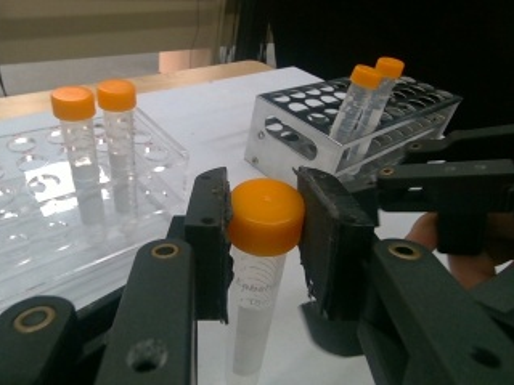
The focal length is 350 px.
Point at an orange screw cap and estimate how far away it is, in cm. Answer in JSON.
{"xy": [116, 90], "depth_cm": 18.8}
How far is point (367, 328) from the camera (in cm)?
7.6
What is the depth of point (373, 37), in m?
1.127
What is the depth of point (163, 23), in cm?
158.5
